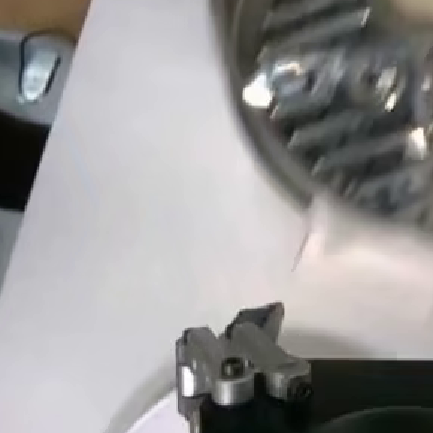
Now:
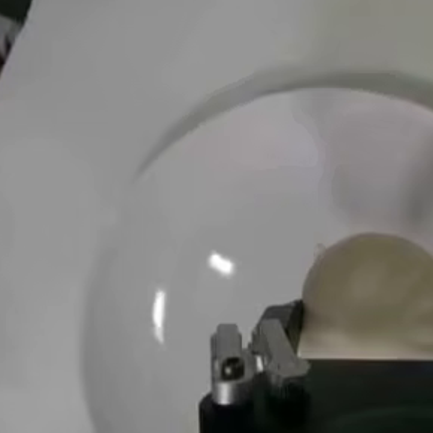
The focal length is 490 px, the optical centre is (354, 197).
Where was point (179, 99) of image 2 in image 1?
[122, 388]
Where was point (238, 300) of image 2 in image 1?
out of view
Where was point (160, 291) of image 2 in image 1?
out of view
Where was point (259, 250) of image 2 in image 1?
out of view
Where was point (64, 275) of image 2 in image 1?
out of view
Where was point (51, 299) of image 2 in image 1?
out of view
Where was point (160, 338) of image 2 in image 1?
out of view
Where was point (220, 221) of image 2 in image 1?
out of view
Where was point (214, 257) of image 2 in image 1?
out of view
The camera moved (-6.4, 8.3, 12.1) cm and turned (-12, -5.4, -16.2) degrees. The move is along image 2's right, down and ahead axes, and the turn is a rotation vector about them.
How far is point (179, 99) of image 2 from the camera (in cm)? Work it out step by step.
Same point in image 1: (122, 388)
Lens distortion: small
With the camera's turn undone = (122, 388) rotated by (12, 5.4, 16.2) degrees = (158, 214)
Disparity in y = 214 − 99 = 115 px
Pixels from centre = 214 − 197 = 17 px
Depth = (focal length × move down − pixels from centre × move ahead) / disparity = (490 × 8.3 − 17 × 12.1) / 115 = (4067 − 205.7) / 115 = 3861.3 / 115 = 33.6 cm
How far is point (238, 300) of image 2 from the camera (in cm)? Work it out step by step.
Same point in image 1: out of view, so can't triangulate
Depth ≈ 33.5 cm
